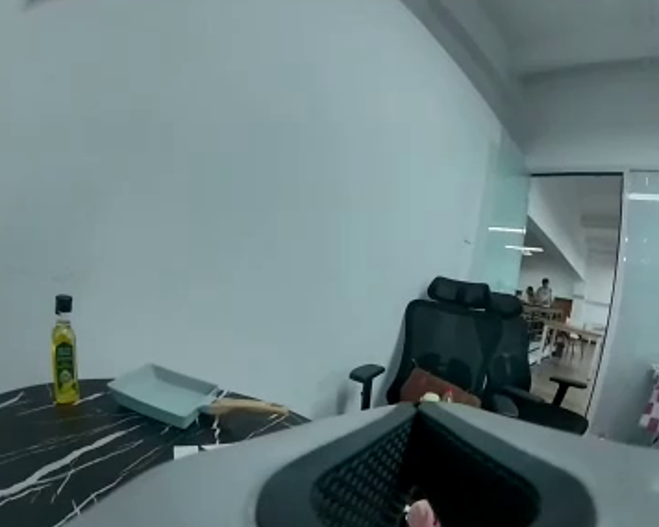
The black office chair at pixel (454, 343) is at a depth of 133 centimeters.
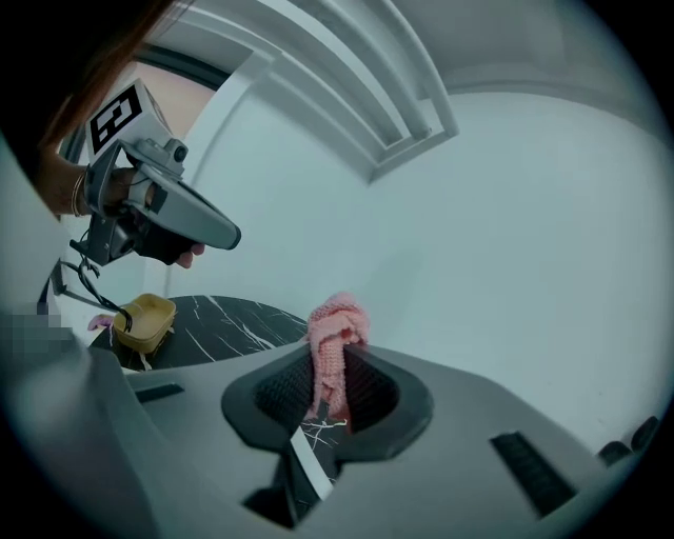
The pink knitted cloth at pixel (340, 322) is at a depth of 9 centimeters.
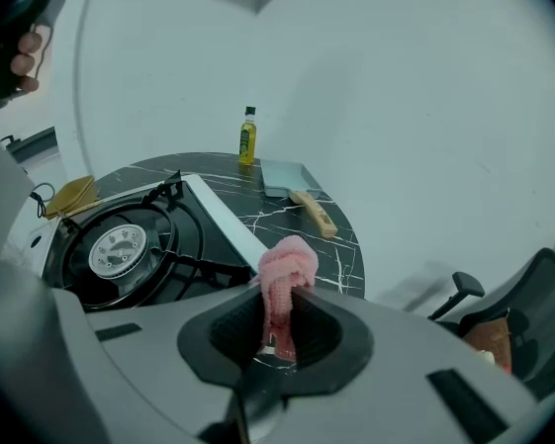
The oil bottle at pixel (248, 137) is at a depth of 49 centimeters.
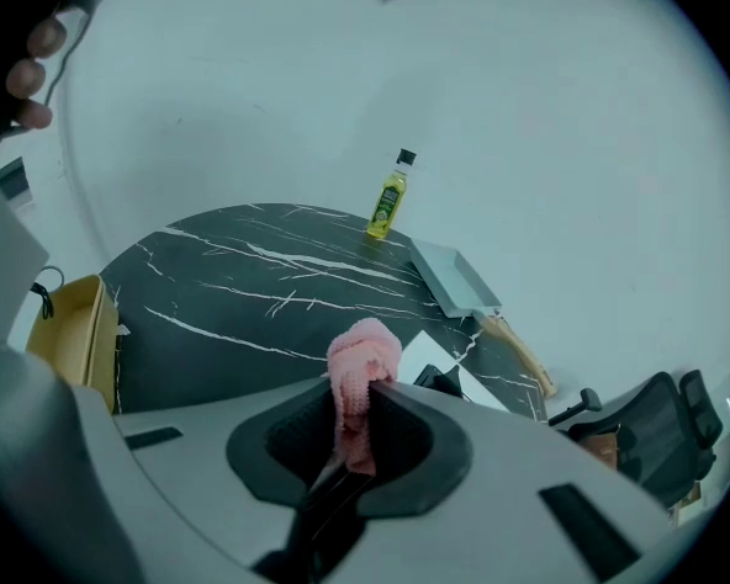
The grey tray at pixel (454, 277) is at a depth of 43 centimeters.
